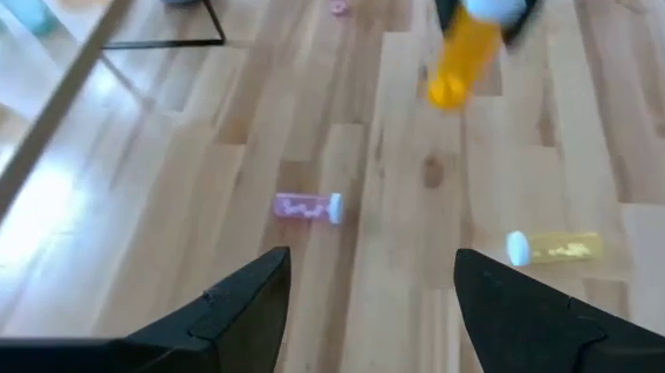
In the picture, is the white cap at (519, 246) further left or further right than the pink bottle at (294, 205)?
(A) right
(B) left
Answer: A
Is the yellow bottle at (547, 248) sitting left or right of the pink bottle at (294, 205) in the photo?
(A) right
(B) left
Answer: A
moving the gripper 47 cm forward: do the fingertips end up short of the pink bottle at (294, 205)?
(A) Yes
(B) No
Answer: B
